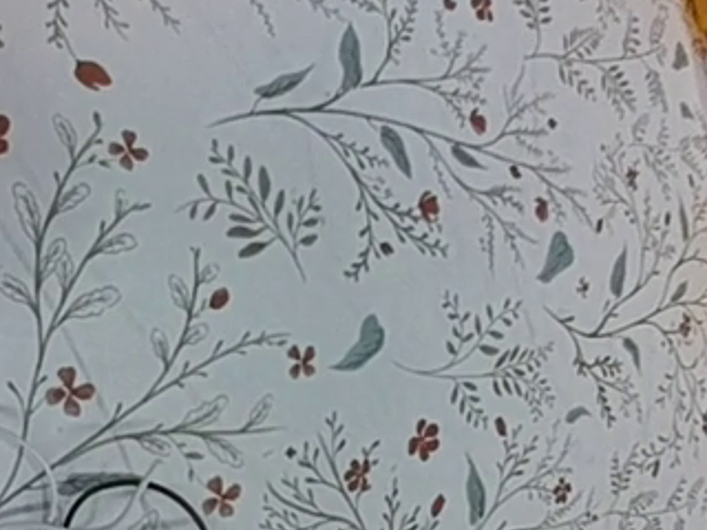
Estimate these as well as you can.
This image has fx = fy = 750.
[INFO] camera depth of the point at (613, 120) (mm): 407
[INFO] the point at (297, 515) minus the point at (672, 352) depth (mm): -185
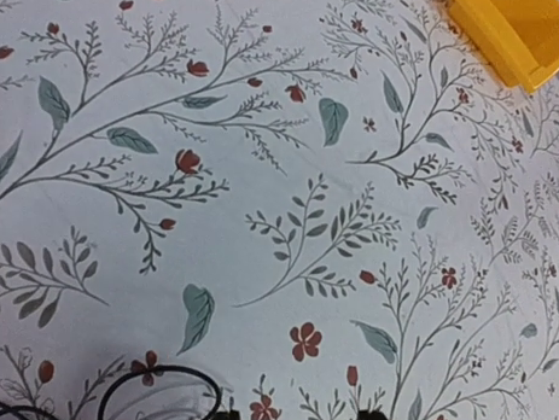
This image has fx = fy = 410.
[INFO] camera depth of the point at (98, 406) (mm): 127
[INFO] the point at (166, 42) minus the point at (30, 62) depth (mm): 36
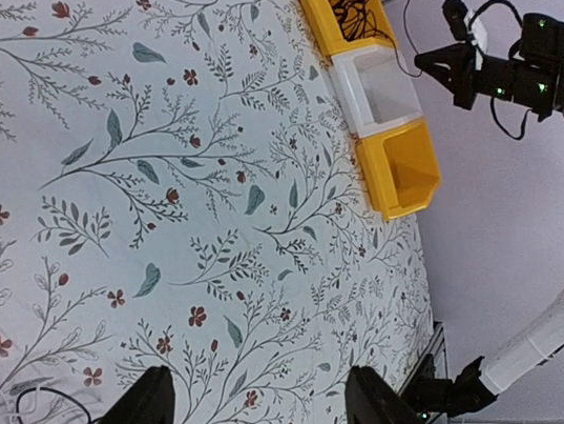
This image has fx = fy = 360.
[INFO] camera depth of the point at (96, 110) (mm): 219
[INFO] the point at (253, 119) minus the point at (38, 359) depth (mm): 184
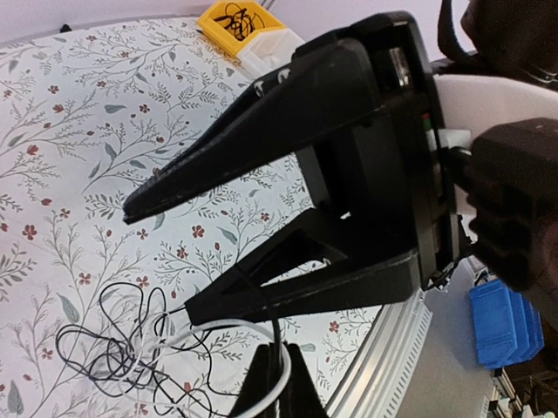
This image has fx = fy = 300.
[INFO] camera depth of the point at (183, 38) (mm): 514
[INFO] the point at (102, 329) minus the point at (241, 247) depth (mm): -134
